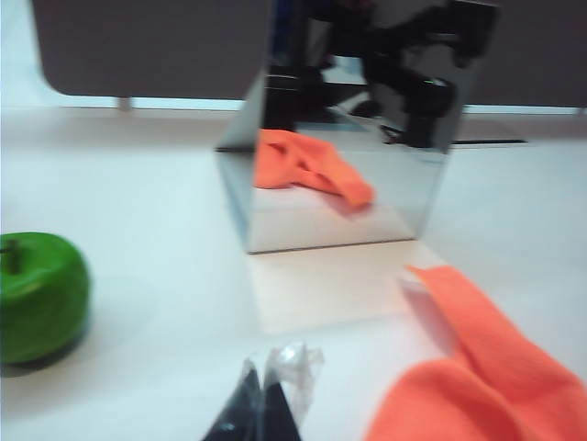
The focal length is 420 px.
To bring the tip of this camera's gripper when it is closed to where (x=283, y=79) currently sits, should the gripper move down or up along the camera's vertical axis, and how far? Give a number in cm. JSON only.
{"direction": "up", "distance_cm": 14.5}

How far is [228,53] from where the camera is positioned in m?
0.612

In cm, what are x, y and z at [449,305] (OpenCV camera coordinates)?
(11.6, 6.6, 32.6)

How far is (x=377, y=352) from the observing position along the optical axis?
12.84 inches

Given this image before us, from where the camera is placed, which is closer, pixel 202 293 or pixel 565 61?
pixel 202 293

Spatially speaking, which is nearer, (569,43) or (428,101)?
(428,101)

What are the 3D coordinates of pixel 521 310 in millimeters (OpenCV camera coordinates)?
(206, 83, 392)

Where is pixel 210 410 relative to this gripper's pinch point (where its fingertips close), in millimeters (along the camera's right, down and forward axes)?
(-49, 83, 172)

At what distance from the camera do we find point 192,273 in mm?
364

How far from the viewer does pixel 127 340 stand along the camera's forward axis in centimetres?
29.9

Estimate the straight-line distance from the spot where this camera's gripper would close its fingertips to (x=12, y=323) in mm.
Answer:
210

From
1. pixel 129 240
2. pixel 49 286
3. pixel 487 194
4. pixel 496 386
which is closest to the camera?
pixel 49 286

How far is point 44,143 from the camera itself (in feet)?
1.642

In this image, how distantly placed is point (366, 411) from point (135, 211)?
289 mm

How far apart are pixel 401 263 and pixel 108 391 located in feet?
0.923

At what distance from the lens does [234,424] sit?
0.078 metres

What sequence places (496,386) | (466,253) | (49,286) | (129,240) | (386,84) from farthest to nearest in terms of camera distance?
(466,253) → (129,240) → (386,84) → (496,386) → (49,286)

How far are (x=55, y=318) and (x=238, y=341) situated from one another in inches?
4.80

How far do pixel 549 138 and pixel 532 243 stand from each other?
16.96 inches

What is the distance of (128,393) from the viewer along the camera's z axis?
10.54 inches

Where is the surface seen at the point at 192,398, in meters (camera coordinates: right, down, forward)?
(-0.071, 0.115, 0.272)

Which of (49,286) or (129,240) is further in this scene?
(129,240)

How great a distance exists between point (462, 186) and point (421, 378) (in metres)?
0.367

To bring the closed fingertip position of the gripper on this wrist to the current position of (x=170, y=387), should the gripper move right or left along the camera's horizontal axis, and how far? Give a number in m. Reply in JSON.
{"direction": "left", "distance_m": 0.077}

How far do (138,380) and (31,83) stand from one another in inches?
22.14

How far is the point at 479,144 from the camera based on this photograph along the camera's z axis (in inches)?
28.64

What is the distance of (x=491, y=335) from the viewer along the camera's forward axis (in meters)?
0.303
